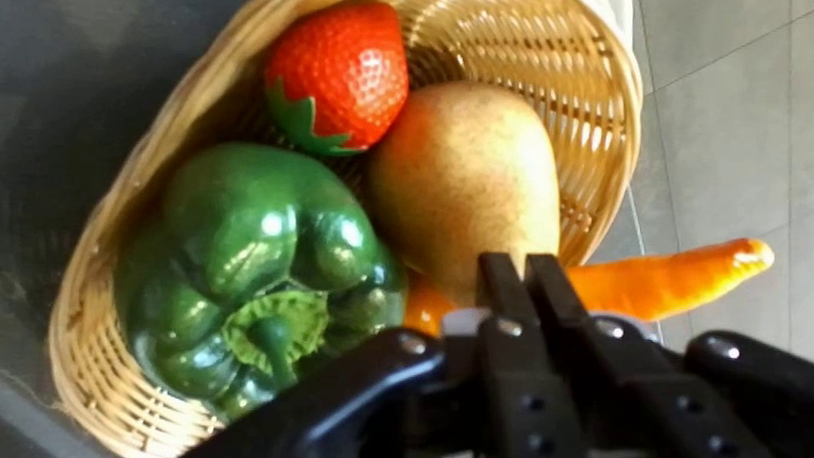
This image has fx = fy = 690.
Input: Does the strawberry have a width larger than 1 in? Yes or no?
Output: yes
